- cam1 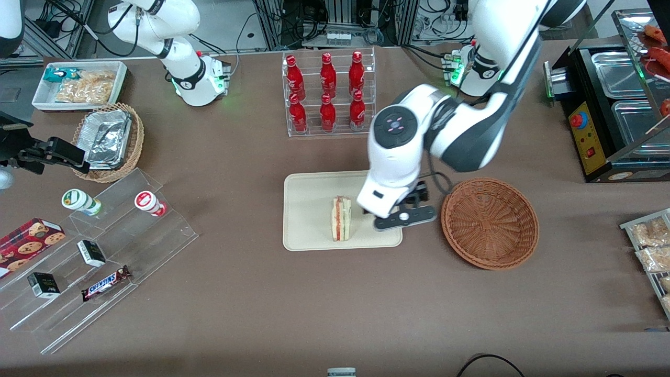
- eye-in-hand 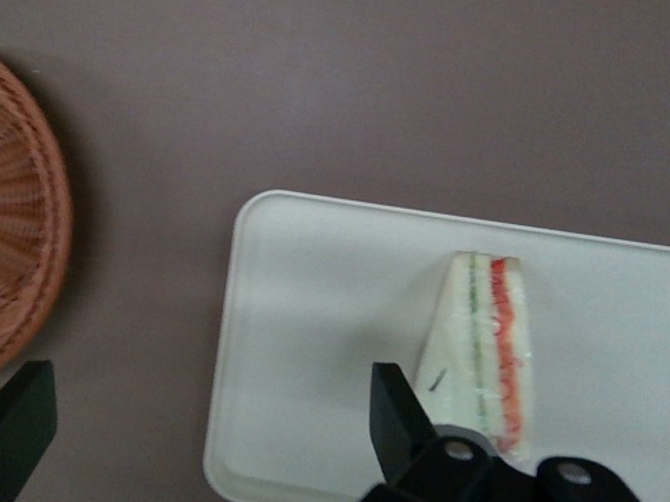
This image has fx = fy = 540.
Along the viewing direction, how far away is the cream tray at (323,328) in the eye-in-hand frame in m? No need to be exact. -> 0.43 metres.
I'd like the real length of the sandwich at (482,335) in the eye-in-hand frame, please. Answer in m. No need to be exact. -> My estimate is 0.12 metres.
